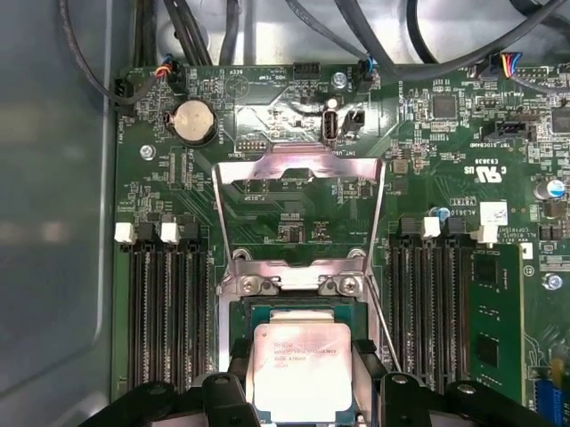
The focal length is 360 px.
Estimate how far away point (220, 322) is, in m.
0.167
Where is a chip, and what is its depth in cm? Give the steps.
Position in the image: (443, 104)
Edge pixels: (432, 107), (456, 107)
Apparent size = 456 - 432 = 24 px
Actual size ≈ 1.2 cm
Depth = focal length · actual size / apparent size = 360 · 1.2 / 24 = 18.0 cm
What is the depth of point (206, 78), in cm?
17.6
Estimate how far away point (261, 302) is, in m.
0.161
